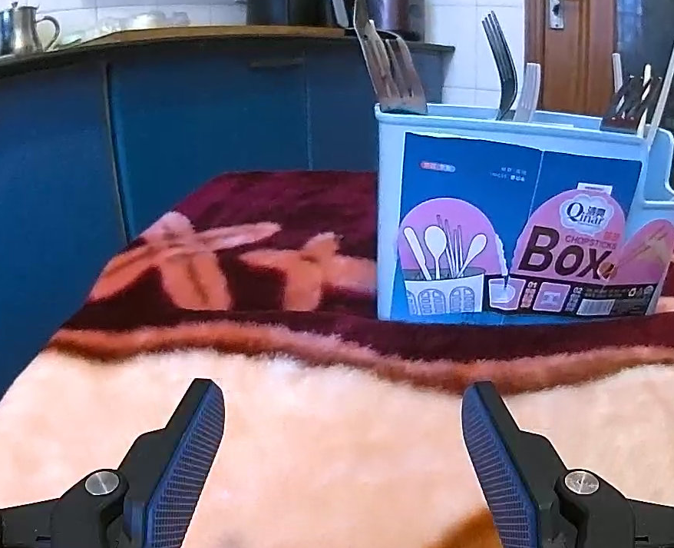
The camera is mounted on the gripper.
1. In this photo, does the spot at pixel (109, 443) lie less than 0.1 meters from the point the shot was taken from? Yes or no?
No.
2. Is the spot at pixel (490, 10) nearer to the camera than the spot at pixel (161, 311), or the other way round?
The spot at pixel (161, 311).
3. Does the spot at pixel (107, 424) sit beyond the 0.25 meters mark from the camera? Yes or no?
No.
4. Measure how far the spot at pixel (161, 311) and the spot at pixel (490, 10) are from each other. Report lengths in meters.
1.514 meters.
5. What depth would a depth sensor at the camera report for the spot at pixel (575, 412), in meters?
0.182 meters.
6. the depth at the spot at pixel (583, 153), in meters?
0.196 meters.
